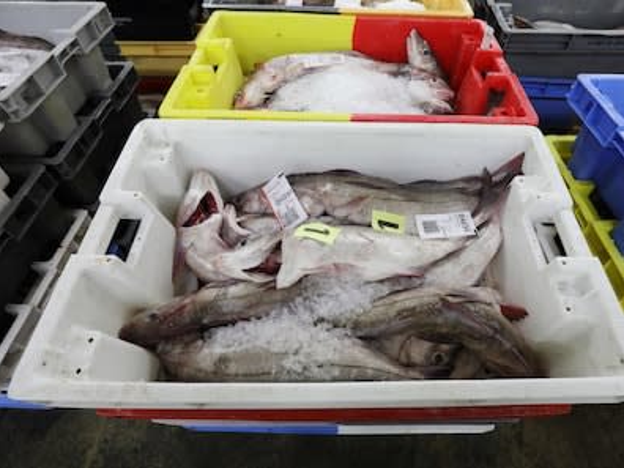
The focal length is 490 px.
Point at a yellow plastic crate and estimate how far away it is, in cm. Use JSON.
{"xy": [342, 33], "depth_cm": 112.1}
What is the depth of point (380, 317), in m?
0.716
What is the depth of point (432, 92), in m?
1.067
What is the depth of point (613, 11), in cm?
145.1
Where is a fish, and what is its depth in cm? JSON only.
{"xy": [235, 306], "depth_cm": 74.0}
